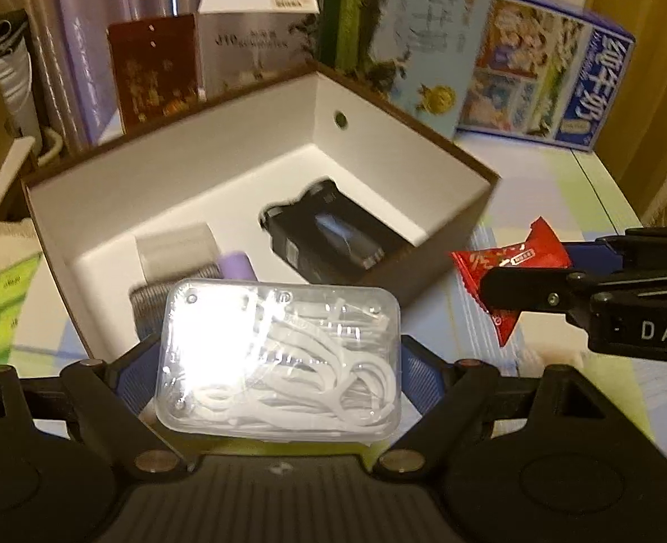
I'd like the distance from the camera to the blue milk carton located at column 555, row 67. 49.5 centimeters
I'd like the distance from the camera to the small purple bottle located at column 235, row 267. 36.4 centimeters
I'd like the distance from the camera to the spot at column 145, row 273. 34.5 centimeters
I'd like the distance from the camera to the spot at column 282, row 192. 46.6 centimeters
I'd like the distance from the camera to the spot at column 429, row 146. 38.6 centimeters
I'd like the distance from the camera to the spot at column 481, row 388. 9.0 centimeters
Camera-to-spot at column 213, row 26 range? 38.8 centimeters
Please determine whether the spot at column 364, row 33 is closer to the camera than the spot at column 433, row 465. Write 1 for yes and 0 for no. 0
